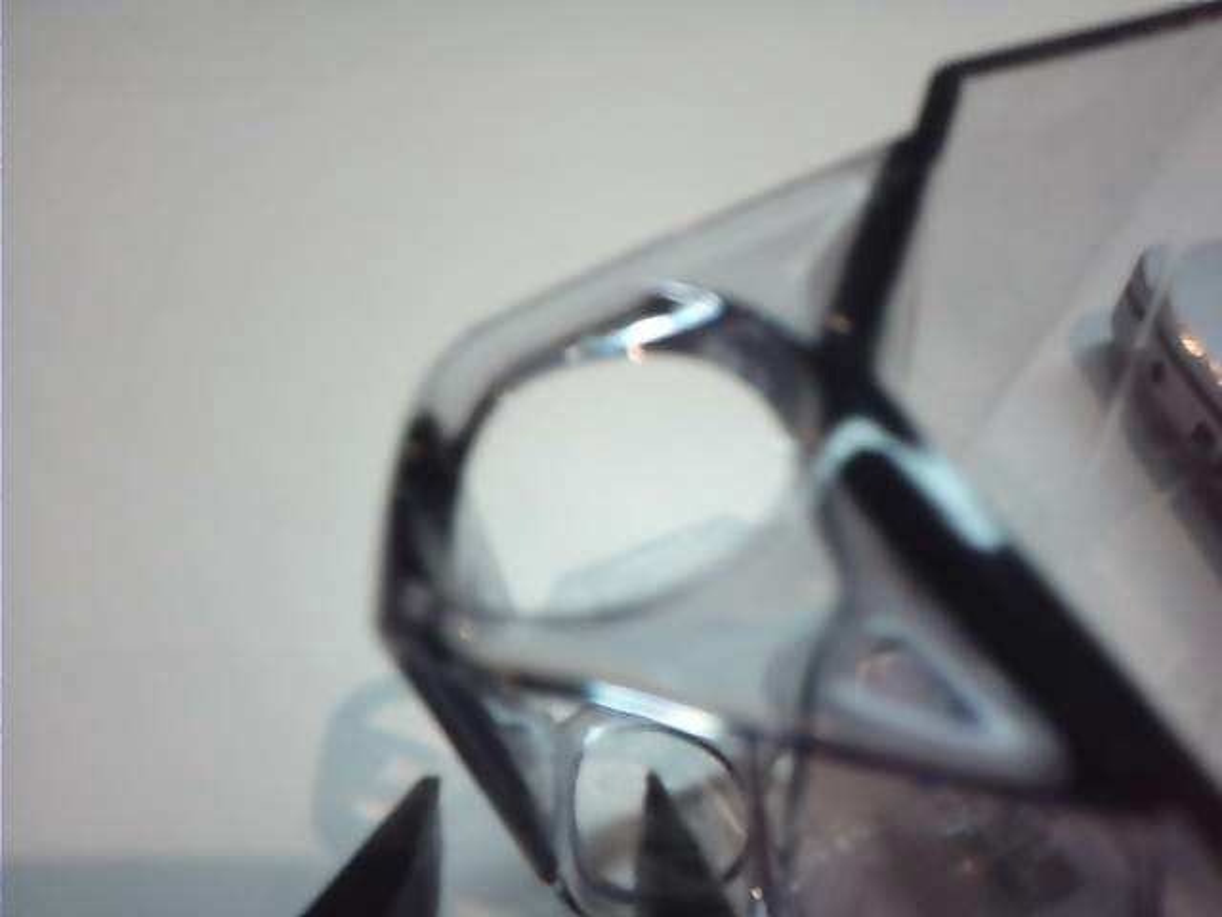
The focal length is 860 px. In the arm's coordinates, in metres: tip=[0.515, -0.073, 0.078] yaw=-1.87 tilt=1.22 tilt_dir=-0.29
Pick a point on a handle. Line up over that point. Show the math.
Handle: pixel (430, 575)
Where the gripper would land: (564, 901)
Offset right in the picture ≈ -0.026 m
Offset up in the picture ≈ 0.052 m
Picture right, in the arm's axes = (cos(yaw), sin(yaw)) = (cos(-1.87), sin(-1.87)) = (-0.295, -0.956)
Picture up, in the arm's axes = (-sin(yaw), cos(yaw)) = (0.956, -0.295)
Move = offset right * picture right + offset up * picture up = -0.026 * (-0.295, -0.956) + 0.052 * (0.956, -0.295) = (0.057, 0.010) m
Target = tip + move = (0.515, -0.073) + (0.057, 0.010) = (0.572, -0.063) m
Distance to move = sqrt(0.057^2 + 0.010^2) = 0.058 m
Lined up before moving (within 0.02 m)? 0.058 >= 0.02, so no
